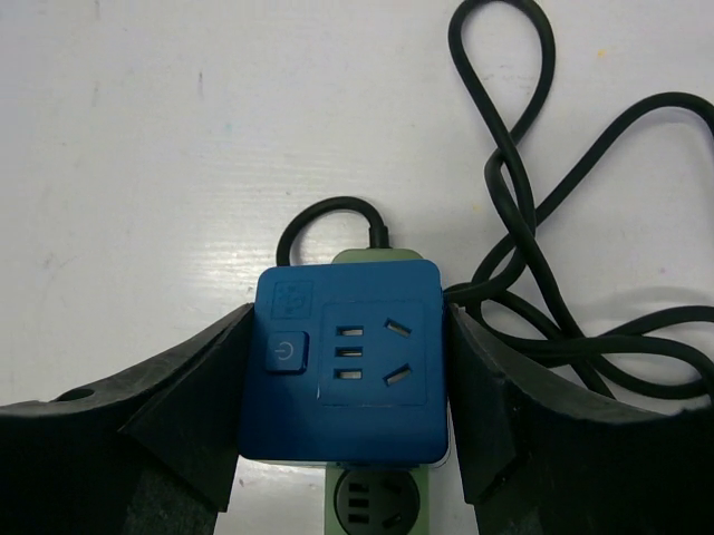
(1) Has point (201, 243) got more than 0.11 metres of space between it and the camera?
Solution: Yes
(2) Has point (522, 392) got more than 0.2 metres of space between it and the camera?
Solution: No
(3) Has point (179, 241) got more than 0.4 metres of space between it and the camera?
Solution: No
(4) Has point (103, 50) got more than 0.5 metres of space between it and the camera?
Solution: No
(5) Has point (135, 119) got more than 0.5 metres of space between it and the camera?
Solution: No
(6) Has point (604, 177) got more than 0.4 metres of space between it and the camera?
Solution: No
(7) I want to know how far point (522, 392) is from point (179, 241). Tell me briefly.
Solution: 0.192 metres or so.
